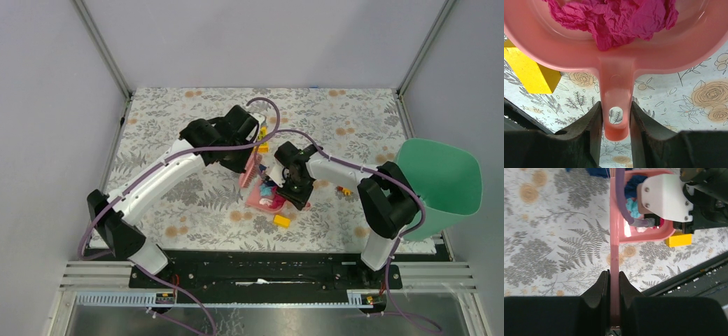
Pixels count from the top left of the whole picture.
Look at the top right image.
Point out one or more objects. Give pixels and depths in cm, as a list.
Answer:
- pink dustpan (555,49): 11.2 cm
- yellow block (525,72): 12.6 cm

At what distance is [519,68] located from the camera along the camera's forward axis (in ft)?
0.408

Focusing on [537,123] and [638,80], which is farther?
[537,123]

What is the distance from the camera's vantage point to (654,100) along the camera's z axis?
176mm

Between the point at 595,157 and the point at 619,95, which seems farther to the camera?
the point at 619,95

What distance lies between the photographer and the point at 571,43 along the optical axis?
4.69 inches

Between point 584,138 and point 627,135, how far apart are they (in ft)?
0.279

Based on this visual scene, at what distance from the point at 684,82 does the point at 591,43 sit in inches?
3.93

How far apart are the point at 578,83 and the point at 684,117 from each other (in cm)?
13.9

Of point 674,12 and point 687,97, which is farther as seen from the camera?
point 687,97

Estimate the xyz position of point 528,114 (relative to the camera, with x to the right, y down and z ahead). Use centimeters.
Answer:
(-12.5, 4.4, 21.5)

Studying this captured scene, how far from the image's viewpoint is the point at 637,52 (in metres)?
0.115

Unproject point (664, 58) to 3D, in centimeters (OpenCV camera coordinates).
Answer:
(3.5, -1.9, 11.0)

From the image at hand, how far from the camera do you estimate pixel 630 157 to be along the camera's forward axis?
0.960 ft

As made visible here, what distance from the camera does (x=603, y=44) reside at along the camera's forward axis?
110mm

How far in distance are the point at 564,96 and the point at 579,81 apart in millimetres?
35

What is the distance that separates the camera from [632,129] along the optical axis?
0.112 metres

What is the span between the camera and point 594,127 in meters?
0.089
